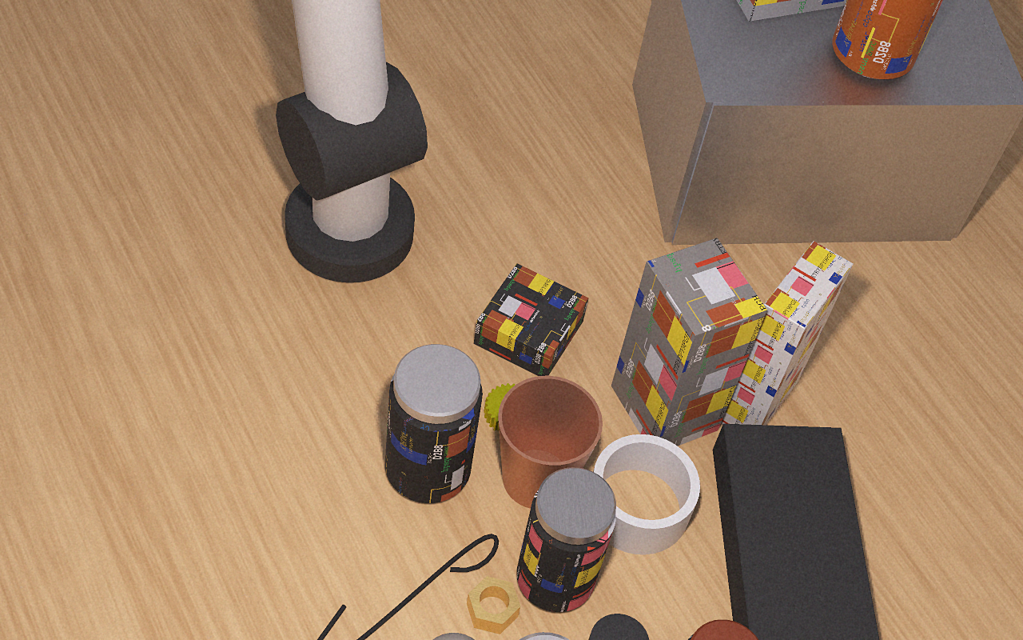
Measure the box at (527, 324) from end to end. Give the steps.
True size ≈ 8.6 cm
Opposite edges: (510, 360), (550, 280)
Size in the image = sqrt((550 - 510)^2 + (360 - 280)^2) = 89 px
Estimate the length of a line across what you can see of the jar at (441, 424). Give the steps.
True size ≈ 7.4 cm
Opposite edges: (387, 416), (476, 430)
Size in the image = sqrt((476 - 387)^2 + (430 - 416)^2) = 90 px
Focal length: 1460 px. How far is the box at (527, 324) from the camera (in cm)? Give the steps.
Depth = focal length * true size / size in the image = 1460 * 8.6 / 89 = 141.1 cm
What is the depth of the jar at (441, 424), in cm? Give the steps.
Depth = focal length * true size / size in the image = 1460 * 7.4 / 90 = 120.0 cm
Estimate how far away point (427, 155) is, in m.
1.51
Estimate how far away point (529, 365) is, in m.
1.35
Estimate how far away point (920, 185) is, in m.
1.43
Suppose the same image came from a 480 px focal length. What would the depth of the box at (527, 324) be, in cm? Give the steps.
Depth = focal length * true size / size in the image = 480 * 8.6 / 89 = 46.4 cm
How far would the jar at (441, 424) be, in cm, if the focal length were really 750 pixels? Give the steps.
Depth = focal length * true size / size in the image = 750 * 7.4 / 90 = 61.7 cm
